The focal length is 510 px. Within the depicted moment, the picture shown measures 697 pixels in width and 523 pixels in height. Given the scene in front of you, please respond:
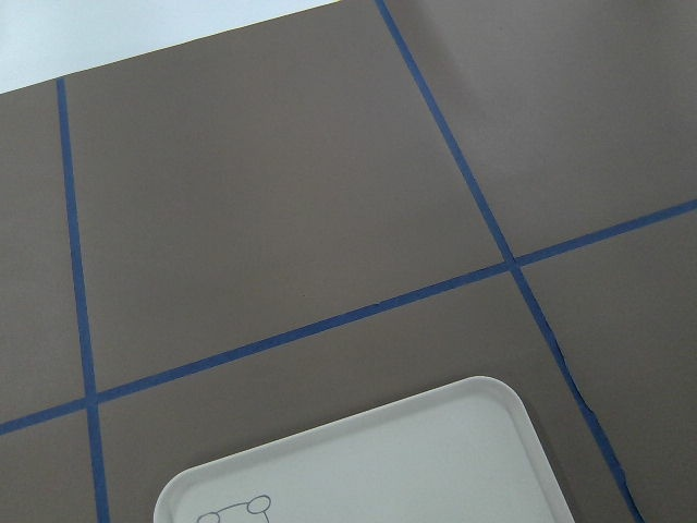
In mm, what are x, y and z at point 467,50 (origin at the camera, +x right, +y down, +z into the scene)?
(138, -249, 588)

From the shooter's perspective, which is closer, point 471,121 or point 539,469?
point 539,469

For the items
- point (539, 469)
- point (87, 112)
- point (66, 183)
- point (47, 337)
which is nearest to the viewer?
point (539, 469)

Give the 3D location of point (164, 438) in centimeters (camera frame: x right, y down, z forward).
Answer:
(-15.6, 14.7, 42.9)

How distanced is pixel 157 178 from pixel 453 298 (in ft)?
1.090

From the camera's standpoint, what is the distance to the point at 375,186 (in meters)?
0.520

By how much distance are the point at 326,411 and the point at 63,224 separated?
1.093ft

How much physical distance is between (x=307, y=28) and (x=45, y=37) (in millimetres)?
355

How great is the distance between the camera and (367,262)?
486 mm

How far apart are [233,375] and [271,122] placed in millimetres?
279

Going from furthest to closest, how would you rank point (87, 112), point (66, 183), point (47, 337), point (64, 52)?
point (64, 52), point (87, 112), point (66, 183), point (47, 337)

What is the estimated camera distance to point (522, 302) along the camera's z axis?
0.461 meters

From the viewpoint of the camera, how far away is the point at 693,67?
1.841 feet

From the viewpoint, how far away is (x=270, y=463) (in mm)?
415

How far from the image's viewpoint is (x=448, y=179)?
51.9 cm

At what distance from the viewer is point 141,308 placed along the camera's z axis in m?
0.479

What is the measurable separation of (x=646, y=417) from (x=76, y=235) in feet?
1.814

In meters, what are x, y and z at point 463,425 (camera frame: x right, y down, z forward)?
(0.094, 0.133, 0.419)

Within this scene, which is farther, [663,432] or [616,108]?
[616,108]

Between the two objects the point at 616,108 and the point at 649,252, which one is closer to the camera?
the point at 649,252

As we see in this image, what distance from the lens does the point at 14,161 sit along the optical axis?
0.558m

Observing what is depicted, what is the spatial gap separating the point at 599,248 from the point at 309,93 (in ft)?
1.140

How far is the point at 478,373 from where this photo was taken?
43.7 cm
